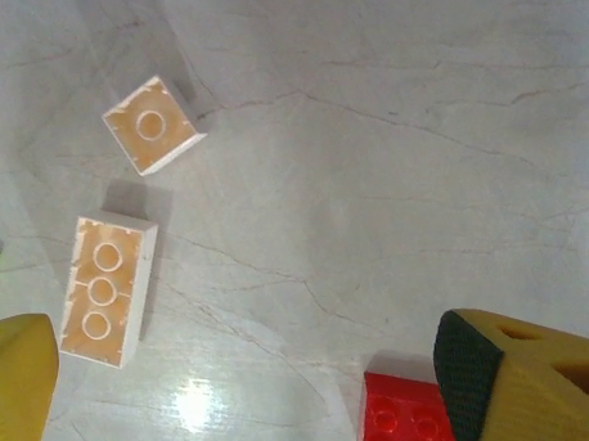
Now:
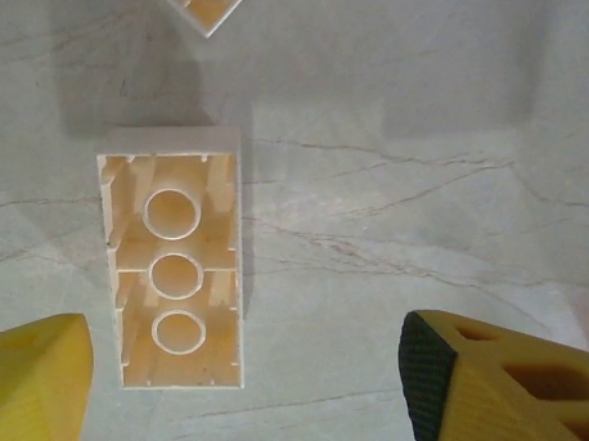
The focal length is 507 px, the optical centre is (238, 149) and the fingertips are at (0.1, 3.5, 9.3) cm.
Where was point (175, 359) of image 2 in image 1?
[90, 341]
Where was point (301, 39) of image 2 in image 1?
[199, 186]
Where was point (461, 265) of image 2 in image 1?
[272, 339]
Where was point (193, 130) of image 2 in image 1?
[133, 219]
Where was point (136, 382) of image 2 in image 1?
[67, 349]
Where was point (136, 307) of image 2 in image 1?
[79, 306]
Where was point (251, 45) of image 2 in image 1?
[175, 185]
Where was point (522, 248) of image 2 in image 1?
[309, 338]
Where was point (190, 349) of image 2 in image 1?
[99, 337]
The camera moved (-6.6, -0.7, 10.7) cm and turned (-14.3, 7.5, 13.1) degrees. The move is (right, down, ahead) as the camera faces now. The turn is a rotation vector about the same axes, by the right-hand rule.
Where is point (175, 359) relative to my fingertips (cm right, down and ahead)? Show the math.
Same point in image 1: (90, 341)
Lens distortion: small
Without the rotation = (90, 341) rotated by (14.3, -7.5, -13.1) degrees = (61, 246)
Disparity in x = 61 - 175 = -114 px
Pixels from centre = 61 - 238 = -177 px
Depth = (focal length × move right - pixels from centre × move ahead) / disparity = (507 × (-6.6) - (-177) × 10.7) / (-114) = (-3346.2 - (-1893.9)) / (-114) = -1452.3 / (-114) = 12.7 cm
Right of the camera = (x - centre x) × depth / focal length = (175 - 238) × 12.7 / 507 = -1.6 cm
Down from the camera = (y - centre y) × depth / focal length = (359 - 149) × 12.7 / 507 = 5.3 cm
Offset = (right, down, depth) - fingertips = (-1.6, 5.3, 12.7) - (0.1, 3.5, 9.3) = (-1.7, 1.8, 3.4) cm
Between the fingers? no
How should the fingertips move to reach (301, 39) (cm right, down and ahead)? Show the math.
Same point in image 1: (199, 186)
Lens distortion: small
Without the rotation = (199, 186) rotated by (14.3, -7.5, -13.1) degrees = (126, 75)
Disparity in x = 126 - 301 = -175 px
Pixels from centre = 126 - 238 = -112 px
Depth = (focal length × move right - pixels from centre × move ahead) / disparity = (507 × (-6.6) - (-112) × 10.7) / (-175) = (-3346.2 - (-1198.4)) / (-175) = -2147.8 / (-175) = 12.3 cm
Right of the camera = (x - centre x) × depth / focal length = (301 - 238) × 12.3 / 507 = 1.5 cm
Down from the camera = (y - centre y) × depth / focal length = (39 - 149) × 12.3 / 507 = -2.7 cm
Offset = (right, down, depth) - fingertips = (1.5, -2.7, 12.3) - (0.1, 3.5, 9.3) = (1.4, -6.2, 3.0) cm
Between the fingers? no
